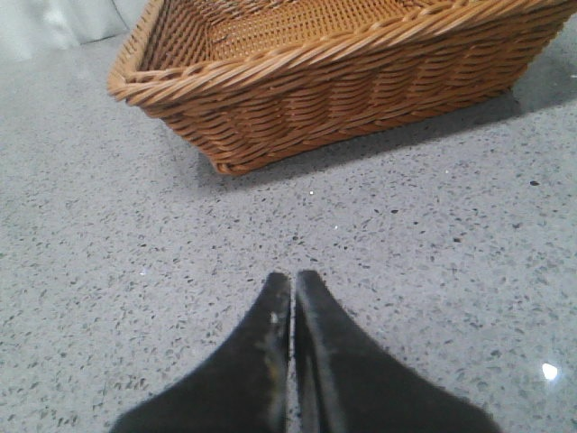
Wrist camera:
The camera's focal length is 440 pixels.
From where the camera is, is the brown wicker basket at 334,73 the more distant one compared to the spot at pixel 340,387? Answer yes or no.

Yes.

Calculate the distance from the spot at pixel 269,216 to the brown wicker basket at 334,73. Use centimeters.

The distance is about 7.1 centimeters.

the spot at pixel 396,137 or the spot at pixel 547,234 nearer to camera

I'd say the spot at pixel 547,234.

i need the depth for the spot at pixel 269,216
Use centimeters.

Its depth is about 20.8 centimeters.

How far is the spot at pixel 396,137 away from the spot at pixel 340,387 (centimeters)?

19.3 centimeters

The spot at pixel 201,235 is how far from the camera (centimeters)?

Estimated at 20.8 centimeters.

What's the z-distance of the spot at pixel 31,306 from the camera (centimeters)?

It's about 19.5 centimeters away.

